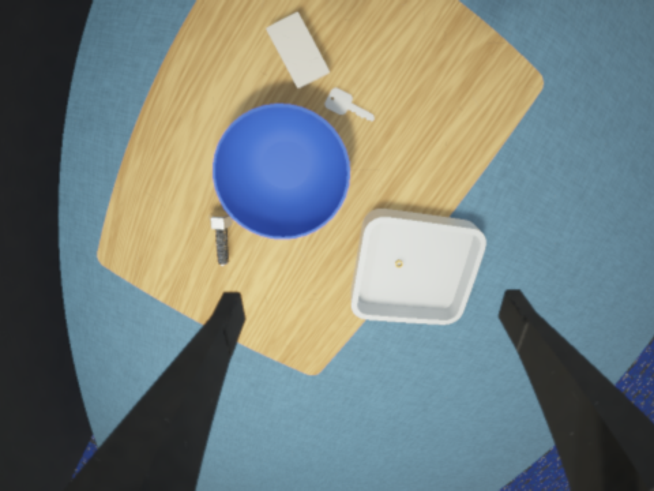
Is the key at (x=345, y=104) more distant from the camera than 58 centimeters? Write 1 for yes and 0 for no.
0
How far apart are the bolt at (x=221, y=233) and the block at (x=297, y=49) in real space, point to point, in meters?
0.224 meters.
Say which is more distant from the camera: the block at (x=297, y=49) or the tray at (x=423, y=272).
The tray.
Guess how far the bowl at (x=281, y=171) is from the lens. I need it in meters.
0.379 meters.
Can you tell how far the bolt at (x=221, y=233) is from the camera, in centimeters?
39.8 centimeters.
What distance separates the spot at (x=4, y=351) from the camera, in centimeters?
49.9 centimeters.
